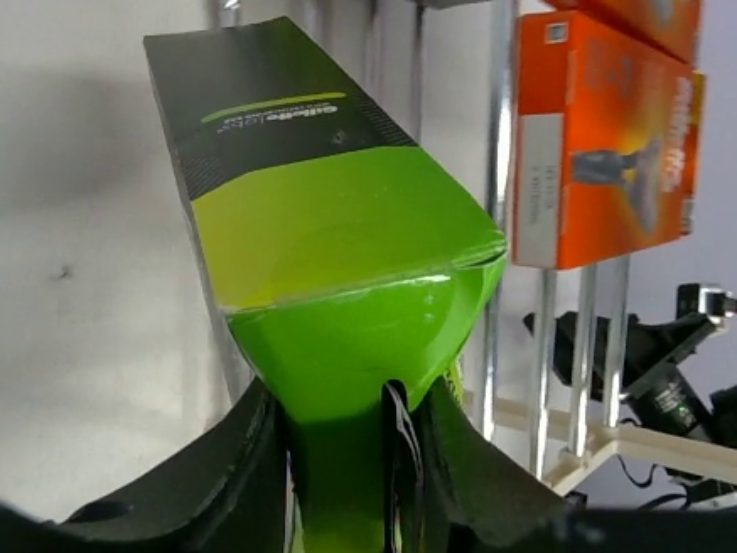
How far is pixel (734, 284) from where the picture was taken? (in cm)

Estimated at 82.7 cm.

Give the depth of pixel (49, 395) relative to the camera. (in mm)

Pixel (49, 395) sits about 329 mm away.

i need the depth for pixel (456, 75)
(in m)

The camera is 0.590 m from pixel (456, 75).

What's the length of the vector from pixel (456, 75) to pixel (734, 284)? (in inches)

Somewhere around 19.4 in.

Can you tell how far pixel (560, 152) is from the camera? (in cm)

Roughly 25.7 cm.

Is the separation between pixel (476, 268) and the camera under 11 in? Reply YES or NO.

YES

